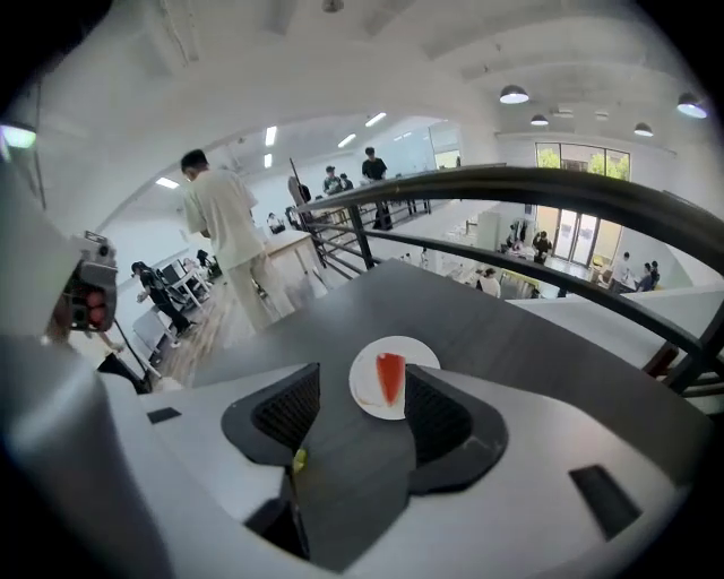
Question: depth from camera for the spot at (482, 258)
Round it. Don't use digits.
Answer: Thirty-eight centimetres.

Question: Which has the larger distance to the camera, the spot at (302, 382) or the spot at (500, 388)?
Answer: The spot at (302, 382).

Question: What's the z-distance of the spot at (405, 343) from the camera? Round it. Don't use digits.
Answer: Twenty-seven centimetres.

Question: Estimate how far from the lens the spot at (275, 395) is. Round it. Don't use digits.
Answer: Six centimetres.

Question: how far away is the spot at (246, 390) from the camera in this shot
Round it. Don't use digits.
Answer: Six centimetres.

